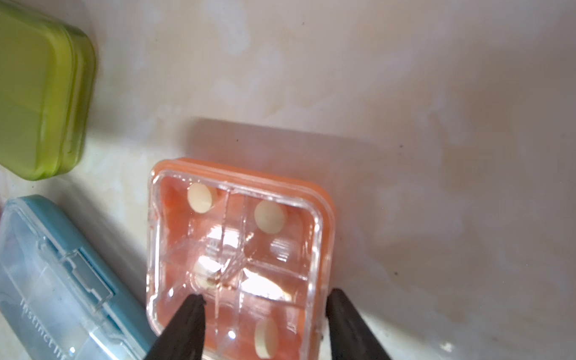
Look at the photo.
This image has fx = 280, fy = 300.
The distance from the camera to the orange pillbox at (238,275) comes out to 102mm.
The distance from the camera to point (77,158) comes out to 141mm.
The distance from the camera to point (275,10) comes out to 99mm.
The distance from the camera to point (381,191) comes out to 102mm.
The distance from the camera to point (450,29) comes out to 86mm.
The distance from the camera to point (235,180) comes out to 94mm.
By my estimate, point (329,184) is 107mm from the camera.
